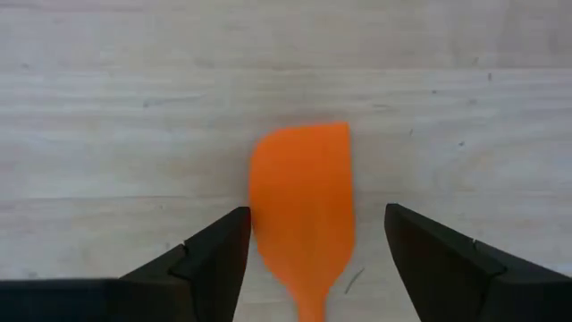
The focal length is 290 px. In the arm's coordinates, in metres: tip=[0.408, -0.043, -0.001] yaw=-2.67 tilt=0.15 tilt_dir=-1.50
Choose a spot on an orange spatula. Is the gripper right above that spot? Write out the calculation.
Orange spatula: at (300, 165)
Going straight down, the gripper lands at: (315, 214)
Error right in the image: about -0.006 m
Error up in the image: about 0.019 m
Image right, in the arm's axes = (cos(yaw), sin(yaw)) = (cos(-2.67), sin(-2.67)) = (-0.891, -0.454)
Image up, in the arm's axes = (-sin(yaw), cos(yaw)) = (0.454, -0.891)
Move = error right * image right + error up * image up = -0.006 * (-0.891, -0.454) + 0.019 * (0.454, -0.891) = (0.014, -0.014) m
Target = tip + move = (0.408, -0.043) + (0.014, -0.014) = (0.422, -0.057) m
Length of the move = sqrt(0.014^2 + (-0.014)^2) = 0.01980 m
Lined up (within 0.02 m)? 0.01980 < 0.02, so yes
